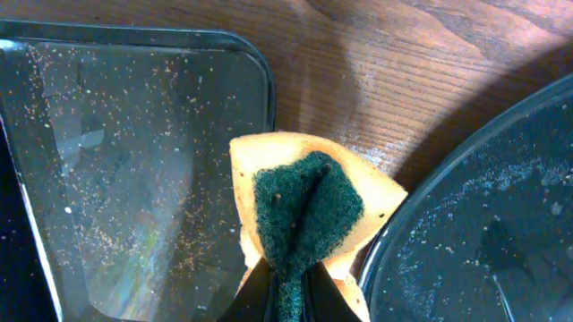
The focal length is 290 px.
3D dist pixel (438, 308) to pixel (350, 216)	0.180 m
3D dist pixel (45, 38) to pixel (143, 61)	0.059 m
3D dist pixel (435, 99) to pixel (231, 115)	0.118 m
pixel (45, 38) depth estimate	0.167 m
pixel (350, 216) z-depth	0.083 m
pixel (480, 238) depth from viewpoint	0.187 m
foreground pick, pixel (438, 308) vs pixel (435, 99)	pixel (435, 99)
camera depth of pixel (143, 61)	0.167 m
